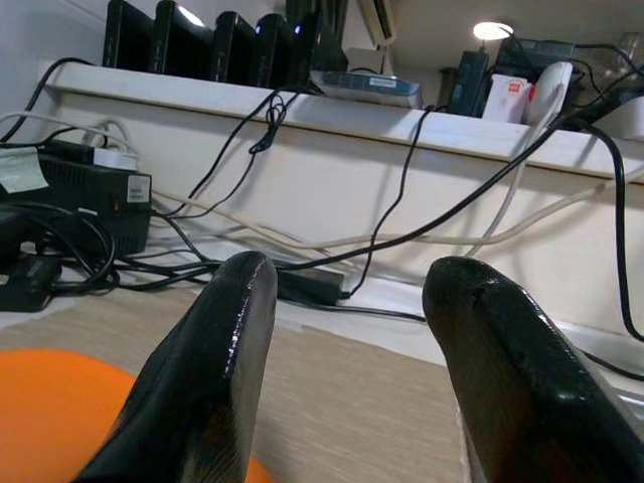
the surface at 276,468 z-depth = 0.204 meters
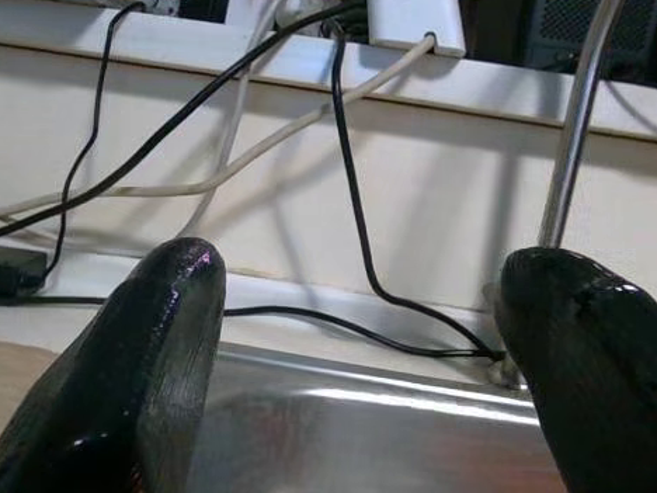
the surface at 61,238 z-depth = 0.439 meters
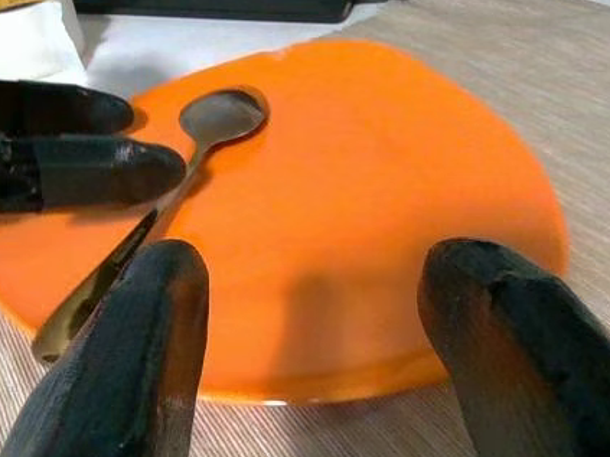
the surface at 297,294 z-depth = 0.200 meters
